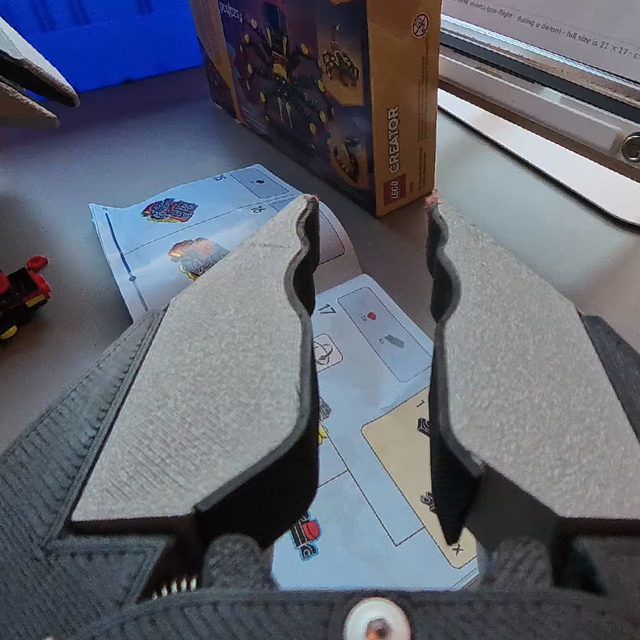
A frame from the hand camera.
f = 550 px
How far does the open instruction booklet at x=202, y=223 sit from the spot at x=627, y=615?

0.258 metres.

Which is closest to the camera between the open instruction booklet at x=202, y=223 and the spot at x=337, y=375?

The spot at x=337, y=375.

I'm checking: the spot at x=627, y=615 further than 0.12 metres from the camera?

Nope.

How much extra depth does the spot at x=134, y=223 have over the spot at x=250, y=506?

0.232 metres.

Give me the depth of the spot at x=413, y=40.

0.239 metres.

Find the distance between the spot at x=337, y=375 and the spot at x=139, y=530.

0.162 metres.

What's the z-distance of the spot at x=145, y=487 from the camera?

0.072 metres.

